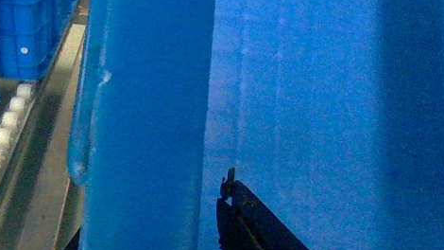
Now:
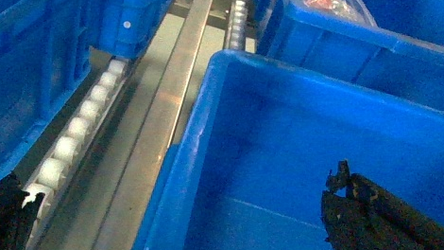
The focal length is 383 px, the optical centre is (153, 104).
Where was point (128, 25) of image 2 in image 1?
[26, 50]
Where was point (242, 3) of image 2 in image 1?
hidden
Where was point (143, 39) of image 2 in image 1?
[44, 59]
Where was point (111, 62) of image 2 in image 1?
[19, 85]
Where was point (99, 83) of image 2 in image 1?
[9, 109]
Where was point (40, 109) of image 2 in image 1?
out of view
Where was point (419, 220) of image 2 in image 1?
on the gripper
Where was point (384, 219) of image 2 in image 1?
on the gripper
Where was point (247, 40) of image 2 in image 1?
hidden
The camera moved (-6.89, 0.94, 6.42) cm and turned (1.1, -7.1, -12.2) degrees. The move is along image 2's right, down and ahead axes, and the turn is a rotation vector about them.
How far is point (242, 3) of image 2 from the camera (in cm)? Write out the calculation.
In image 1: hidden, so can't triangulate
Depth ≈ 84.3 cm
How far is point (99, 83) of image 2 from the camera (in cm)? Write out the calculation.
In image 1: (9, 109)
Lens distortion: small
With the camera's turn undone = (9, 109) rotated by (-1.1, 7.1, 12.2) degrees = (62, 91)
Disparity in x = 62 - 99 = -37 px
Pixels from centre = 62 - 153 = -91 px
Depth = (focal length * move right - pixels from centre * move ahead) / disparity = (383 * (-6.89) - (-91) * 6.42) / (-37) = (-2638.87 - (-584.22)) / (-37) = -2054.65 / (-37) = 55.5 cm
